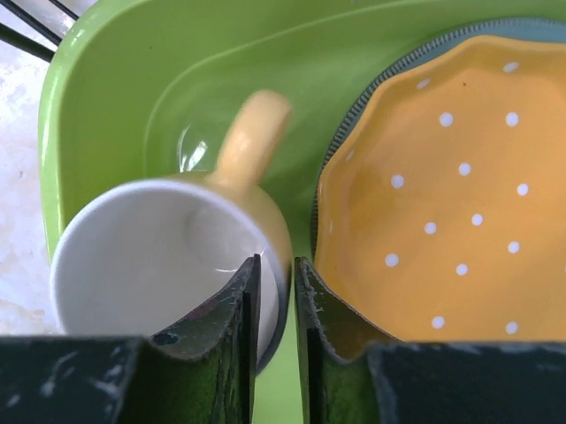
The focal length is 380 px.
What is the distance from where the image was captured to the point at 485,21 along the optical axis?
19.4 cm

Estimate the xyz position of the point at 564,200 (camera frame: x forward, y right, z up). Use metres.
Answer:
(0.206, 0.155, 0.006)

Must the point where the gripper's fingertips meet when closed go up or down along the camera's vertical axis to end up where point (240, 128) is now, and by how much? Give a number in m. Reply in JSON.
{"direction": "up", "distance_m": 0.054}

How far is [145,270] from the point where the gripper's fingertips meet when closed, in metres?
0.060

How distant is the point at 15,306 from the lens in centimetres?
23.5

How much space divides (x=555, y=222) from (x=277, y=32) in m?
0.181

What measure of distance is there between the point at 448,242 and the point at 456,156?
0.045m

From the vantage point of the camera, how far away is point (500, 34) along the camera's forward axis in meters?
0.192

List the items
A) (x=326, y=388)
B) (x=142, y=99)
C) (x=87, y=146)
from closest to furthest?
(x=326, y=388) < (x=87, y=146) < (x=142, y=99)

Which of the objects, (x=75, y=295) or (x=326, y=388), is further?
(x=75, y=295)

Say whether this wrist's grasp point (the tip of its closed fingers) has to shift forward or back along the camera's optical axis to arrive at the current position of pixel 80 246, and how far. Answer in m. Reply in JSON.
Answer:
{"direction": "back", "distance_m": 0.019}

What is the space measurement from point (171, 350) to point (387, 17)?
0.592 ft

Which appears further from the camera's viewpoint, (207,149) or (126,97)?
(207,149)

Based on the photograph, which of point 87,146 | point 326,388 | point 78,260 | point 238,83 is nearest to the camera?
point 326,388

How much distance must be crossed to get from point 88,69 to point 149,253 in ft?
0.254

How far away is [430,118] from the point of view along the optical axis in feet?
0.627

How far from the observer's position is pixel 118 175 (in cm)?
18.5

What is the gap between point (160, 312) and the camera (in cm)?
16.9

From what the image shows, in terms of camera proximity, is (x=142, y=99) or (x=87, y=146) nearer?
(x=87, y=146)

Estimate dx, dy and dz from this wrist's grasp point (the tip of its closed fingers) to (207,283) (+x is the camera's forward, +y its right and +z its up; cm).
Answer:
(5.1, -3.7, -1.6)

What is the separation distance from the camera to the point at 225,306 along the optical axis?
9.6 centimetres

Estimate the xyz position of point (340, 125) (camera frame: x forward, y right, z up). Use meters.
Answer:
(0.198, 0.030, 0.045)

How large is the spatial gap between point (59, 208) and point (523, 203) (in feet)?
0.734

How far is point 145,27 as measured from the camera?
5.96 inches

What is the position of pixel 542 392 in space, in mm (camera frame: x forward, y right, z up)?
(31, 22, -15)

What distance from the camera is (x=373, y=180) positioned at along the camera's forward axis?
7.59 inches

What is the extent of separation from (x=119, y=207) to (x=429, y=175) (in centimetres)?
14.7
